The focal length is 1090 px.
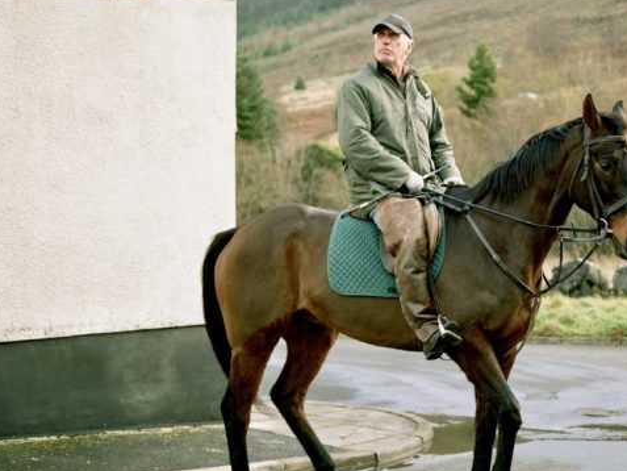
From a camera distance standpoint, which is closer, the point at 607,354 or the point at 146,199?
the point at 146,199

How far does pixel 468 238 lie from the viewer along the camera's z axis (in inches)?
270

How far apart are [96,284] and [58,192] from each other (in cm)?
95

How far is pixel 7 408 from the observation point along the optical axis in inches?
392

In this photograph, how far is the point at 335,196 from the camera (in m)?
56.6

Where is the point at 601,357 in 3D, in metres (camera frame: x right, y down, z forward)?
(4.68, 1.98, 17.54)

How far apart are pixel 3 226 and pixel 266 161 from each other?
52652mm

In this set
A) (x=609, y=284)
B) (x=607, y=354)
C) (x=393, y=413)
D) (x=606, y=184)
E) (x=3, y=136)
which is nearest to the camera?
(x=606, y=184)

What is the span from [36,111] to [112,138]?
801 millimetres

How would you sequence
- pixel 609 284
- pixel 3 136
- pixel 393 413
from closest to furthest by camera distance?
pixel 3 136 → pixel 393 413 → pixel 609 284

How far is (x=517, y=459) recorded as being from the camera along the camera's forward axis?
359 inches

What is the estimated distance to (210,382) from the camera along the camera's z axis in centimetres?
1123

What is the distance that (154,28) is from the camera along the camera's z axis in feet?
35.9

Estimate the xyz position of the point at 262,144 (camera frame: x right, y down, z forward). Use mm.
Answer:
(-3446, -6159, 73556)

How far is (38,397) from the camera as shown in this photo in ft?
33.3

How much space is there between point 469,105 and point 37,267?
7003 cm

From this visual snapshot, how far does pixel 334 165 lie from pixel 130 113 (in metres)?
54.7

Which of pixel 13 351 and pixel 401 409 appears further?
pixel 401 409

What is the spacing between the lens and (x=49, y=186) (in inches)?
404

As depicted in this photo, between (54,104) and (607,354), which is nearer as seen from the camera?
(54,104)

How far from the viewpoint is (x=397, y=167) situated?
7055 millimetres

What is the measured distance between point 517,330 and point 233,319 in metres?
2.06

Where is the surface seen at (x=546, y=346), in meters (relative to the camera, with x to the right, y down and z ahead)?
(4.30, 2.06, 20.00)
